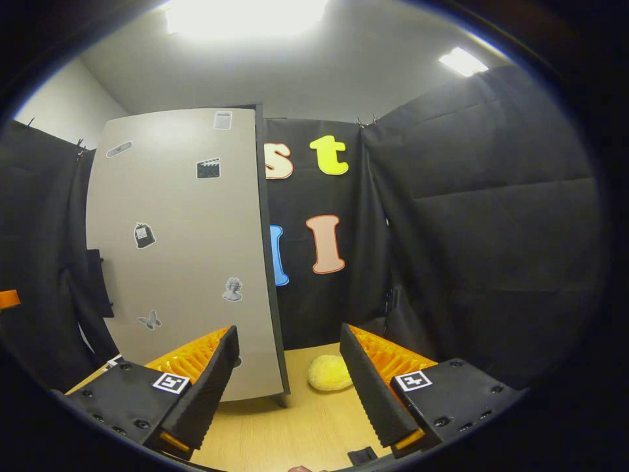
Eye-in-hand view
Tell me the distance from the camera to point x=429, y=181. (Unit: millimetres) Tell me briefly.
Point x=429, y=181 appears at a camera distance of 768 millimetres.

Tell me the distance from the camera to point x=272, y=128. (Unit: millimetres) Tell me briefly.
Point x=272, y=128 appears at a camera distance of 989 millimetres.

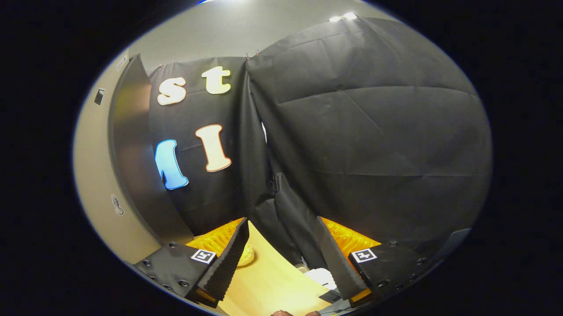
Tell me the distance from the camera to point x=392, y=167. (Unit: millimetres) Tell me briefly.
Point x=392, y=167 appears at a camera distance of 422 millimetres.

Tell me the distance from the camera to point x=175, y=172. (Unit: millimetres) Tell me briefly.
Point x=175, y=172 appears at a camera distance of 596 millimetres.

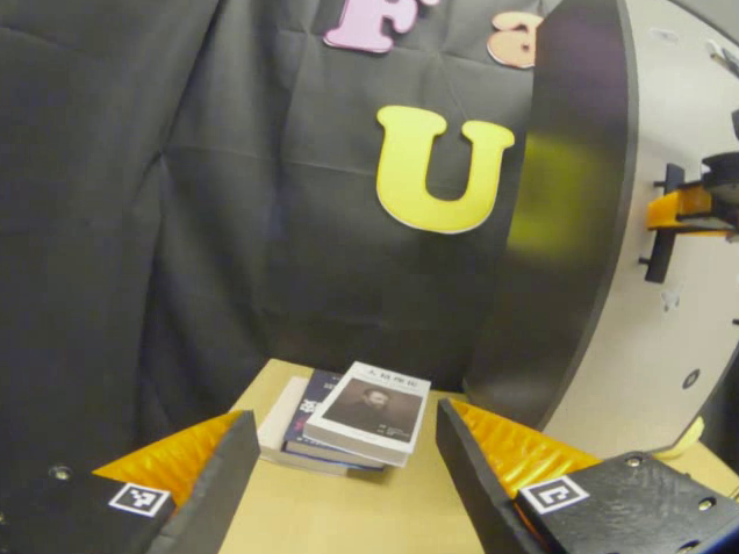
Tell me the distance from the camera to point x=93, y=175. (Unit: millimetres) Tell me briefly.
Point x=93, y=175 appears at a camera distance of 582 millimetres.

Tell me the distance from the camera to point x=119, y=333. (Unit: millimetres) Tell me briefly.
Point x=119, y=333 appears at a camera distance of 736 millimetres.

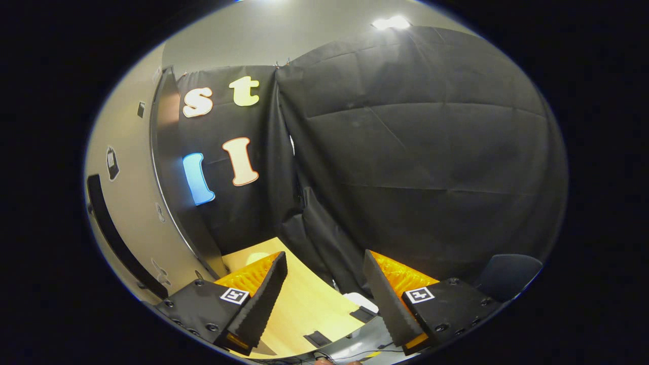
Tell me the distance from the camera to point x=221, y=170. (Unit: millimetres) Tell me briefly.
Point x=221, y=170 appears at a camera distance of 779 millimetres.

Tell me the distance from the camera to point x=358, y=162. (Unit: millimetres) Tell me briefly.
Point x=358, y=162 appears at a camera distance of 714 millimetres.

